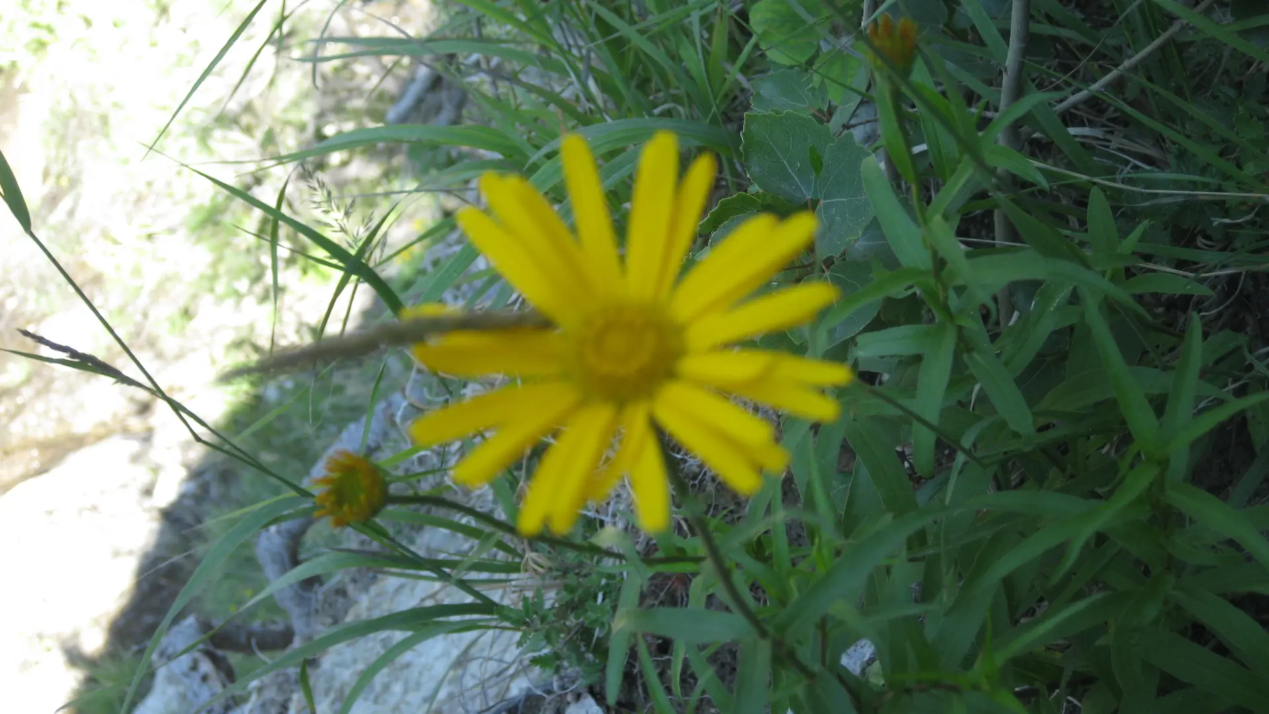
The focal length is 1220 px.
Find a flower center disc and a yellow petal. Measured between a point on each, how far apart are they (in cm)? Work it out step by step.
Flower center disc: pixel (626, 351), depth ≈ 14.0 cm
Yellow petal: pixel (490, 412), depth ≈ 13.3 cm
Difference across the image ≈ 1.6 cm
Depth difference = 14.0 − 13.3 = 0.7 cm
Distance = √(difference across the image² + depth difference²) = √(1.6² + 0.7²) = 1.7 cm
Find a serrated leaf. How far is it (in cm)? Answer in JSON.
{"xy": [841, 198], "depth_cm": 22.5}
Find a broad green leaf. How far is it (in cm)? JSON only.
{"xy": [1122, 379], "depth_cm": 17.4}
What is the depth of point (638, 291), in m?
0.144
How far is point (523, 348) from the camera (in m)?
0.139
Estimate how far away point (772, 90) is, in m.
0.263
